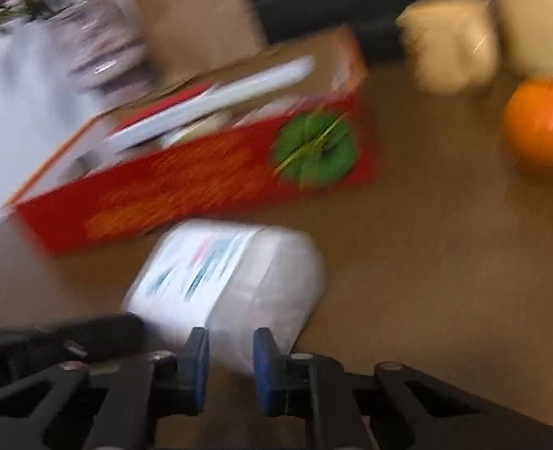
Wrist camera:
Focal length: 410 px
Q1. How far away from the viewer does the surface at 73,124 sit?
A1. 81.8 cm

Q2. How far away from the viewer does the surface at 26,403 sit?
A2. 6.9 cm

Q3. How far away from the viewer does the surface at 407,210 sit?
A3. 24.9 cm

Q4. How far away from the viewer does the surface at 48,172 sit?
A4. 39.3 cm

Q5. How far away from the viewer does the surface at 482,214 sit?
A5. 22.1 cm

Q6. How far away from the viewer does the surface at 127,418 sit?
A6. 6.4 cm

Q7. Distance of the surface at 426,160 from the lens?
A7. 28.5 cm

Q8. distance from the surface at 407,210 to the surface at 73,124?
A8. 80.6 cm

